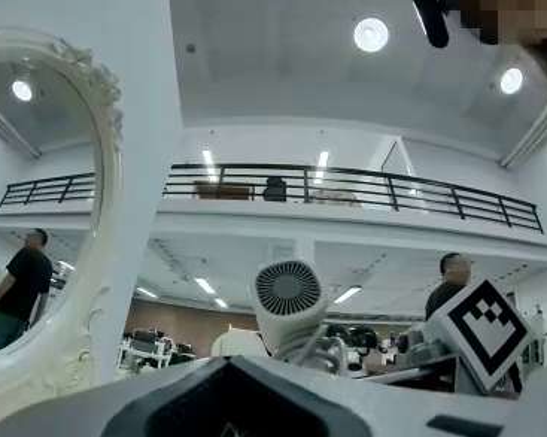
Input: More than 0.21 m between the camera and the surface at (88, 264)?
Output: Yep.
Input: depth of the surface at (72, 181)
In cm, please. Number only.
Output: 325.3
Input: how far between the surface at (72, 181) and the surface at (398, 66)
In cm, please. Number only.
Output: 644.4
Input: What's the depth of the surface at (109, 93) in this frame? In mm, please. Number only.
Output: 413
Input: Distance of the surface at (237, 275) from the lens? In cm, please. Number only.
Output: 436.2
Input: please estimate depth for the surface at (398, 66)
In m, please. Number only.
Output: 3.687
